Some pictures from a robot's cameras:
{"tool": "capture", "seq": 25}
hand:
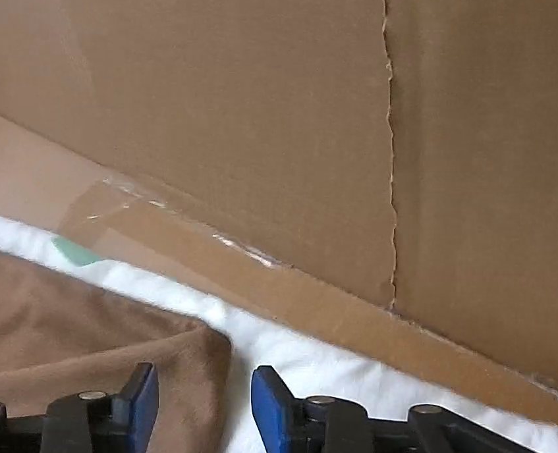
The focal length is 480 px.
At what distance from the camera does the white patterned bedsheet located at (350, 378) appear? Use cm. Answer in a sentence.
I'd estimate 20.6 centimetres.

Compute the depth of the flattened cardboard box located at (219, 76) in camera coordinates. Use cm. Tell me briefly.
Around 21.2 centimetres.

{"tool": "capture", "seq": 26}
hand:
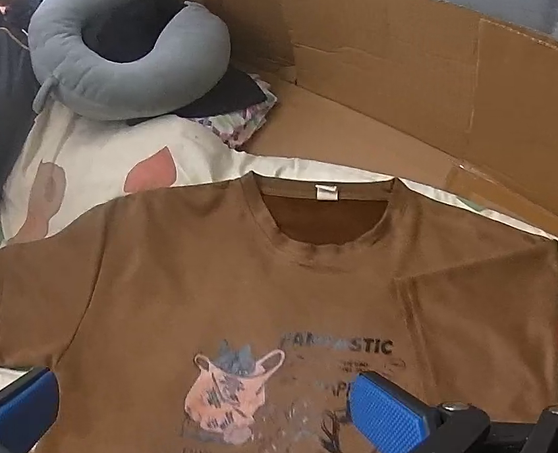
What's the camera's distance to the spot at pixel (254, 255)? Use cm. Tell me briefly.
Depth: 57.5 centimetres.

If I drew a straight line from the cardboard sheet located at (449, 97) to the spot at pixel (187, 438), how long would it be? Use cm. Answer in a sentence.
I get 50.6 centimetres.

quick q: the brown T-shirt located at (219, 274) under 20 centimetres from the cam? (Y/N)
N

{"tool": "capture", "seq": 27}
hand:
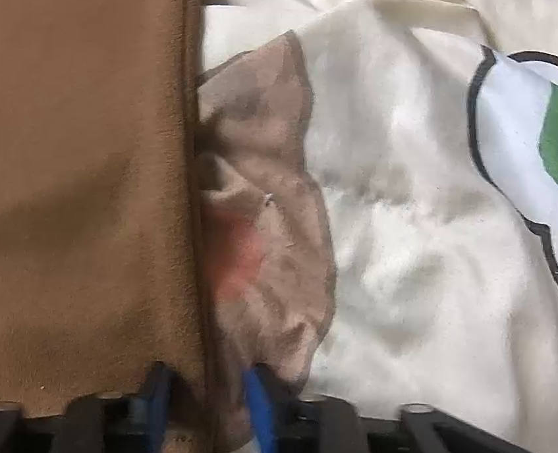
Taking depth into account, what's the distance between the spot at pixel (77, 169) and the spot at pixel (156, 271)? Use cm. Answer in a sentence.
They're about 5.3 centimetres apart.

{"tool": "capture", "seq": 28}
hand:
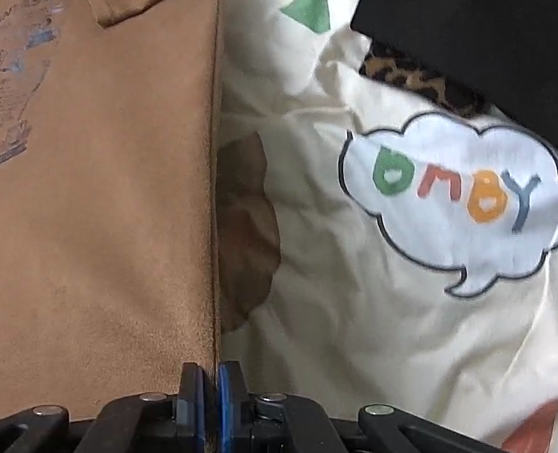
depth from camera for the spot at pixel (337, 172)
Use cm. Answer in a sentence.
Its depth is about 35.6 centimetres.

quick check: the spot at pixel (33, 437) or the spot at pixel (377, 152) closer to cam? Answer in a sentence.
Pretty sure it's the spot at pixel (33, 437).

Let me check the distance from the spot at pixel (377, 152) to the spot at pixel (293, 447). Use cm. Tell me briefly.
About 29.4 centimetres apart.

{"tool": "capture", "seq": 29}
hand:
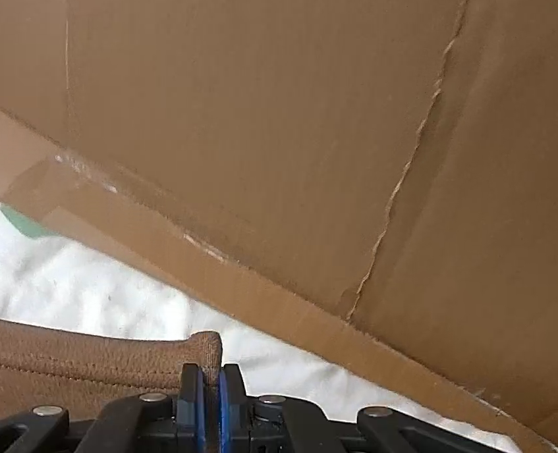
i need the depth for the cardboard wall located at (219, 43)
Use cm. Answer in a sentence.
That's 20.2 centimetres.

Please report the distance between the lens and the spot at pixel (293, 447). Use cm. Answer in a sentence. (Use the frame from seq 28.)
It's about 7.8 centimetres away.

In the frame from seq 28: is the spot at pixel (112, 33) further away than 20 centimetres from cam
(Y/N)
Y

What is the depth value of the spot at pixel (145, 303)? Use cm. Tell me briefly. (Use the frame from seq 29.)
About 22.3 centimetres from the camera.

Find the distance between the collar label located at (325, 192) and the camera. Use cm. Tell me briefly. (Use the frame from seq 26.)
Maybe 60.4 centimetres.

